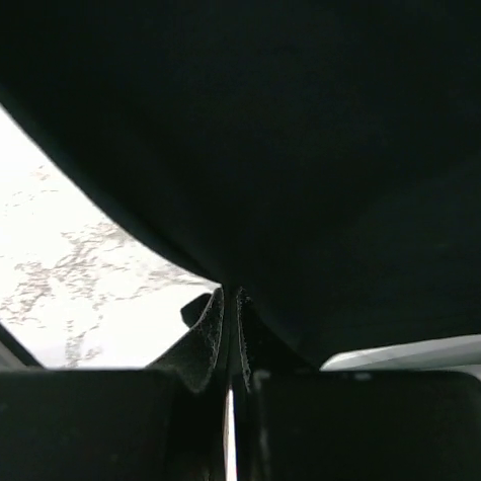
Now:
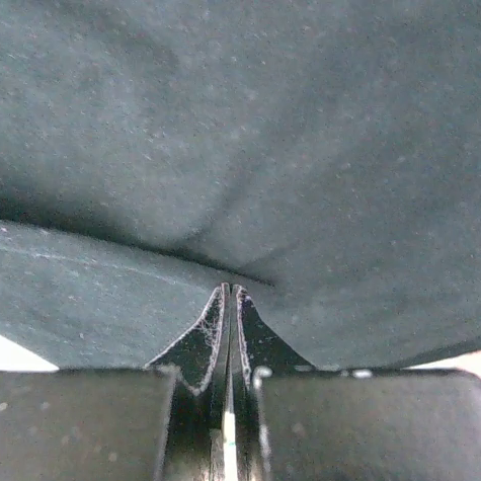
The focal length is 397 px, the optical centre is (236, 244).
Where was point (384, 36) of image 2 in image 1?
out of view
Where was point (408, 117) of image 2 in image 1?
out of view
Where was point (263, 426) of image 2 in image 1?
on the gripper
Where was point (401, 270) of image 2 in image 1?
out of view
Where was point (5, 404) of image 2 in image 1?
on the gripper
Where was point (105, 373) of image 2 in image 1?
on the gripper
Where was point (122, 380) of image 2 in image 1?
on the gripper
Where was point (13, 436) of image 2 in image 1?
on the gripper
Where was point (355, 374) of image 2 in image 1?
on the gripper
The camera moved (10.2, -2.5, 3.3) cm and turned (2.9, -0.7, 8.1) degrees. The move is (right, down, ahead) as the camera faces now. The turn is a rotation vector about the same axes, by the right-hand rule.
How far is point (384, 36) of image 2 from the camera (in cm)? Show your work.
In image 1: out of view, so can't triangulate
Estimated depth ≈ 11.5 cm
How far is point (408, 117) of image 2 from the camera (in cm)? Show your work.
In image 1: out of view, so can't triangulate
Estimated depth ≈ 12.7 cm
